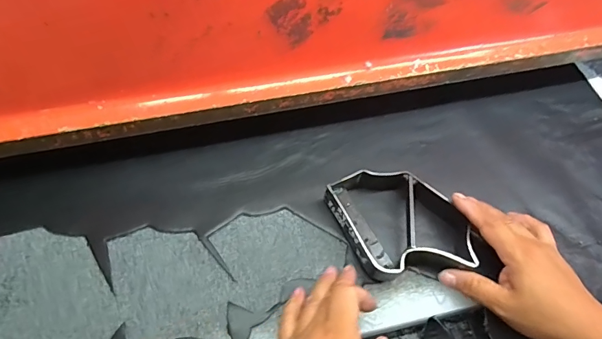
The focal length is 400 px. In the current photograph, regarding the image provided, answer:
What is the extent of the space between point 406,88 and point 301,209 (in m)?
0.182

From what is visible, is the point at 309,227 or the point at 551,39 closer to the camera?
the point at 309,227

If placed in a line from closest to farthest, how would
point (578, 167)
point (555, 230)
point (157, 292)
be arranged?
1. point (157, 292)
2. point (555, 230)
3. point (578, 167)

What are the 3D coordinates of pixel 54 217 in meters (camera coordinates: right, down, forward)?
(-0.259, 0.051, 0.422)

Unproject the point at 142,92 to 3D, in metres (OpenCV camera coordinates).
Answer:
(-0.155, -0.076, 0.393)

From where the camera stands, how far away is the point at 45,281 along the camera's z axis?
384mm

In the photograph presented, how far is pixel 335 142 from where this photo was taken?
1.554 ft

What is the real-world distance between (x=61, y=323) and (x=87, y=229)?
0.299 feet

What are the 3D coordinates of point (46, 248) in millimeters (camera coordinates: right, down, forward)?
(-251, 78, 398)

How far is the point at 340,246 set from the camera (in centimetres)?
40.9

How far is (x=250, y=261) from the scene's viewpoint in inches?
15.73

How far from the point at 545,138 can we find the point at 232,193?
380 millimetres

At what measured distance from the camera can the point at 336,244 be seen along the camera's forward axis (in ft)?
1.347

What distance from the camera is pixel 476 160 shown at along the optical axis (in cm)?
46.7

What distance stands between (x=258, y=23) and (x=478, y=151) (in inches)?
11.44

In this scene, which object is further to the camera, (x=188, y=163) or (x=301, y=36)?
(x=188, y=163)

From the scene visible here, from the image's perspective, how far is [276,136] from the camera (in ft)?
1.563

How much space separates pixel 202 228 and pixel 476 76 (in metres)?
0.349

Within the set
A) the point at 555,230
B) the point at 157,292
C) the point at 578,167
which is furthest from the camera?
the point at 578,167

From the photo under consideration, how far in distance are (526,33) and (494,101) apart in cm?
22.1

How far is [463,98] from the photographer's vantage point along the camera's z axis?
0.513 meters

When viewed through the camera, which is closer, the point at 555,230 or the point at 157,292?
the point at 157,292

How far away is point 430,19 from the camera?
0.411 meters
